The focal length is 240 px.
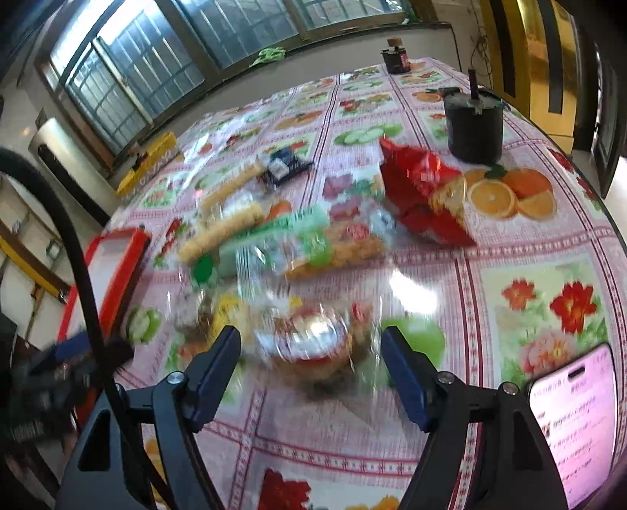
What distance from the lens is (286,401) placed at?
0.402 feet

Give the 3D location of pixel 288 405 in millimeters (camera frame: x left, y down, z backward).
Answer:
(12, 79, -121)

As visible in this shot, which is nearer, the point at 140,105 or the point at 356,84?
the point at 356,84

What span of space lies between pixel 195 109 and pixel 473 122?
155.2 centimetres

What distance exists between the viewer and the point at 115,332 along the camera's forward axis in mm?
212

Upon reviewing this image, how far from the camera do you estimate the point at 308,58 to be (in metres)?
0.890

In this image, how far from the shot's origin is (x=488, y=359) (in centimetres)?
9.2

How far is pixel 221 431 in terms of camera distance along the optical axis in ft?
0.394

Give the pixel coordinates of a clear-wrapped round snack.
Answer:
[309,348]

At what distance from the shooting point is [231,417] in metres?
0.125

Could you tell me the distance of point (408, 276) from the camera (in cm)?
13.9

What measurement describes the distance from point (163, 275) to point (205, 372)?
0.222 meters

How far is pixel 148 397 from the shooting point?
6.2 centimetres

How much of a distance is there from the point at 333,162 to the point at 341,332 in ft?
0.632

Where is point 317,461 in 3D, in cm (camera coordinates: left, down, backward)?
(-0.4, 10.1, -9.4)

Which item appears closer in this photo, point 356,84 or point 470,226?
point 470,226

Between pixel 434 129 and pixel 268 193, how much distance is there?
202 mm

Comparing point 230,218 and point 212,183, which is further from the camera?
point 212,183
